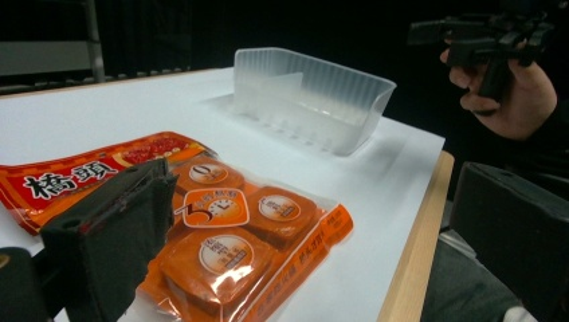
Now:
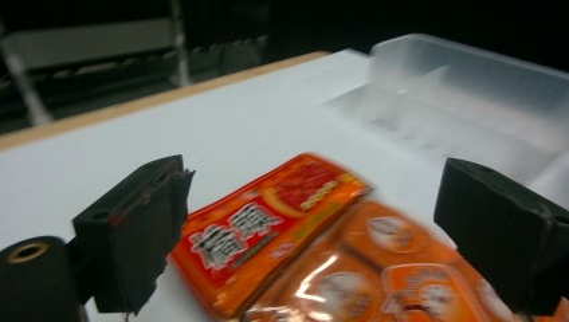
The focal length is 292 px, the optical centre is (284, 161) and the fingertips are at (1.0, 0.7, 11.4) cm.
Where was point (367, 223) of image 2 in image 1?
[190, 168]
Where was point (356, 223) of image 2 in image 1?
[181, 168]
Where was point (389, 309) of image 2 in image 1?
[180, 212]
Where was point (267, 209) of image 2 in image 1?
[112, 164]
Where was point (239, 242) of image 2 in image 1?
[76, 183]
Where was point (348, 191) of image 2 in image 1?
[189, 153]
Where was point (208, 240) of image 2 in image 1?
[44, 181]
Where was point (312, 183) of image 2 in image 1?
[162, 148]
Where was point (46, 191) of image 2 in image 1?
out of view
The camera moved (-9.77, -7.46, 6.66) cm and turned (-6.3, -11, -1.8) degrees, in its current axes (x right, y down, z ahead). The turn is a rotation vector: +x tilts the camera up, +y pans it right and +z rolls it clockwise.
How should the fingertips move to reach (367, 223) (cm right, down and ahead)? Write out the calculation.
Same point in image 1: (190, 168)
Lens distortion: small
With the camera's turn undone = (190, 168) rotated by (6.3, 11, 1.8) degrees = (249, 134)
Disparity in x = 249 − 367 = -118 px
Pixels from centre = 249 − 284 = -35 px
Depth = (focal length × move right − pixels from centre × move ahead) ÷ disparity = (292 × (-9.77) − (-35) × 6.66) ÷ (-118) = (-2852.84 − (-233.1)) ÷ (-118) = -2619.74 ÷ (-118) = 22.2 cm
Right of the camera = (x − centre x) × depth ÷ focal length = (367 − 284) × 22.2 ÷ 292 = 6.3 cm
Down from the camera = (y − centre y) × depth ÷ focal length = (223 − 161) × 22.2 ÷ 292 = 4.7 cm
From the fingertips = (right, down, depth) − fingertips = (6.3, 4.7, 22.2) − (1.0, 0.7, 11.4) = (5.3, 4.0, 10.8) cm
If I closed now, would that point be between the fingertips? no
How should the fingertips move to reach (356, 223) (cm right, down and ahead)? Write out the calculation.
Same point in image 1: (181, 168)
Lens distortion: small
With the camera's turn undone = (181, 168) rotated by (6.3, 11, 1.8) degrees = (241, 134)
Disparity in x = 241 − 356 = -115 px
Pixels from centre = 241 − 284 = -43 px
Depth = (focal length × move right − pixels from centre × move ahead) ÷ disparity = (292 × (-9.77) − (-43) × 6.66) ÷ (-115) = (-2852.84 − (-286.38)) ÷ (-115) = -2566.46 ÷ (-115) = 22.3 cm
Right of the camera = (x − centre x) × depth ÷ focal length = (356 − 284) × 22.3 ÷ 292 = 5.5 cm
Down from the camera = (y − centre y) × depth ÷ focal length = (223 − 161) × 22.3 ÷ 292 = 4.7 cm
From the fingertips = (right, down, depth) − fingertips = (5.5, 4.7, 22.3) − (1.0, 0.7, 11.4) = (4.5, 4.0, 10.9) cm
If I closed now, would that point be between the fingertips? no
